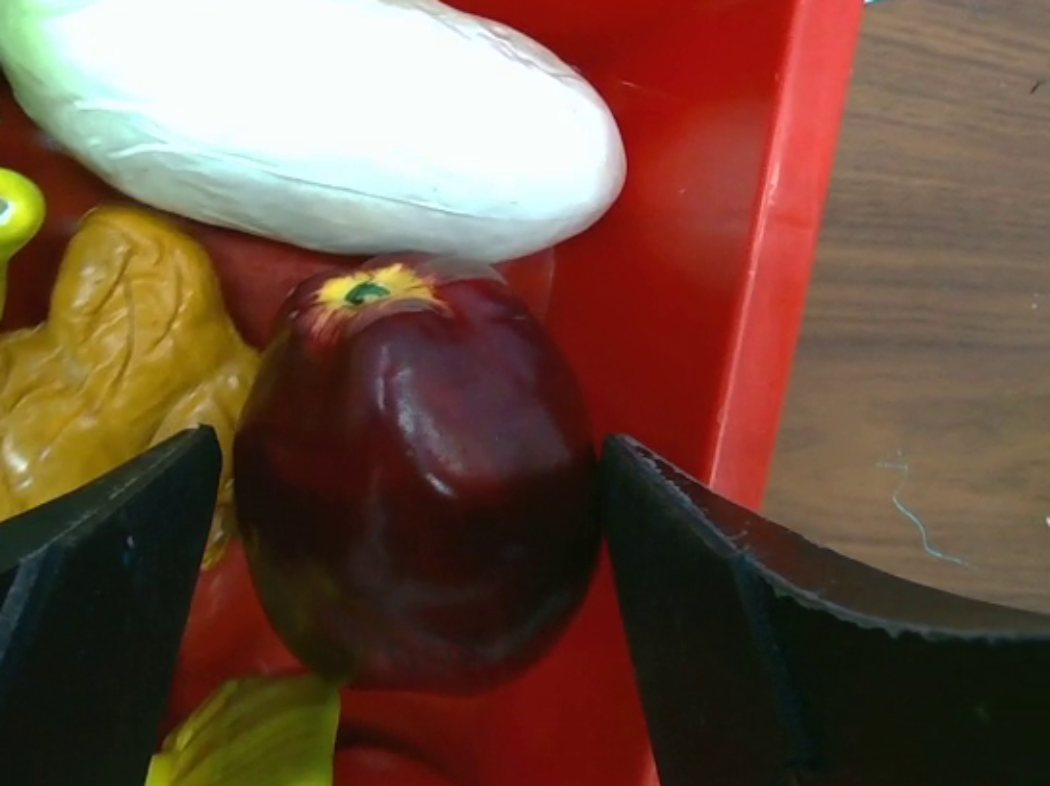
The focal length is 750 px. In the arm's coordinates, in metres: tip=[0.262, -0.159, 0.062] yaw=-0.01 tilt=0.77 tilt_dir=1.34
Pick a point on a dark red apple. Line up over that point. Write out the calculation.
Dark red apple: at (416, 479)
Going straight down, the gripper lands at: (405, 454)
Offset right in the image ≈ -0.004 m
Offset up in the image ≈ 0.005 m, ignoring height (the point only appears below the landing spot because of the viewpoint)
Image right, in the arm's axes = (cos(yaw), sin(yaw)) = (cos(-0.01), sin(-0.01)) = (1.000, -0.010)
Image up, in the arm's axes = (-sin(yaw), cos(yaw)) = (0.010, 1.000)
Move = offset right * image right + offset up * image up = -0.004 * (1.000, -0.010) + 0.005 * (0.010, 1.000) = (-0.004, 0.005) m
New position = tip + move = (0.262, -0.159) + (-0.004, 0.005) = (0.258, -0.154) m
Distance to move = sqrt((-0.004)^2 + 0.005^2) = 0.006 m
Lined up to begin with (within 0.02 m)? 0.006 < 0.02, so yes
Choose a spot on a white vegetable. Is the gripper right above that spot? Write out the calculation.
White vegetable: at (300, 75)
Going straight down, the gripper lands at: (405, 454)
Offset right in the image ≈ -0.021 m
Offset up in the image ≈ 0.071 m
Image right, in the arm's axes = (cos(yaw), sin(yaw)) = (cos(-0.01), sin(-0.01)) = (1.000, -0.010)
Image up, in the arm's axes = (-sin(yaw), cos(yaw)) = (0.010, 1.000)
Move = offset right * image right + offset up * image up = -0.021 * (1.000, -0.010) + 0.071 * (0.010, 1.000) = (-0.020, 0.071) m
New position = tip + move = (0.262, -0.159) + (-0.020, 0.071) = (0.242, -0.088) m
Distance to move = sqrt((-0.020)^2 + 0.071^2) = 0.074 m
Lined up (within 0.02 m)? 0.074 >= 0.02, so no
